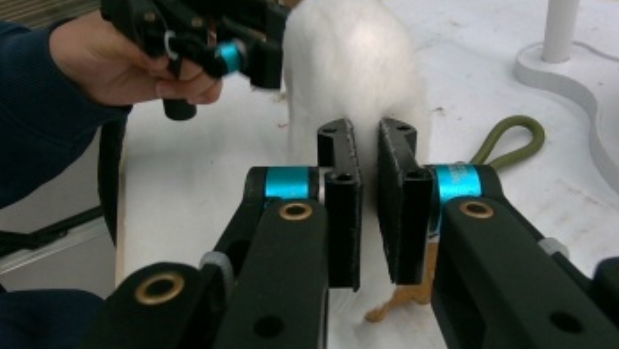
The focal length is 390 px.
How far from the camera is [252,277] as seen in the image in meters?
0.057

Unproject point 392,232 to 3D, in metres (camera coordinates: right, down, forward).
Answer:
(0.020, 0.014, 0.093)

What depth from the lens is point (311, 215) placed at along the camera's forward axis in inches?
2.85

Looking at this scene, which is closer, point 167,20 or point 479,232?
point 479,232

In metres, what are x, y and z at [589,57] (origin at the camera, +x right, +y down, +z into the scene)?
(0.215, -0.090, 0.281)

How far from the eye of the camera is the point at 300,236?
0.217ft

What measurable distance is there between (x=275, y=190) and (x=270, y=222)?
0.71 inches

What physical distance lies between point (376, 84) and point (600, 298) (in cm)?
7.7

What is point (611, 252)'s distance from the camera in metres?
0.175

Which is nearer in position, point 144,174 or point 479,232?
point 479,232

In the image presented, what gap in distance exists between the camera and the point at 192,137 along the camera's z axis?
1.249ft

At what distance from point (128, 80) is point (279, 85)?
148 mm

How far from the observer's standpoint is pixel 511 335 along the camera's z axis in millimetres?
50

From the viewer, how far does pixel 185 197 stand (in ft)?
1.005

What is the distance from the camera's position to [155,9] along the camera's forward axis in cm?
20.4

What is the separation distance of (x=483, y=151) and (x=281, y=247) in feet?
0.678

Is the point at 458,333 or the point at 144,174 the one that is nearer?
the point at 458,333

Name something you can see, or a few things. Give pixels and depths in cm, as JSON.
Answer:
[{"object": "plush", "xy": [353, 59], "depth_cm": 11.3}]
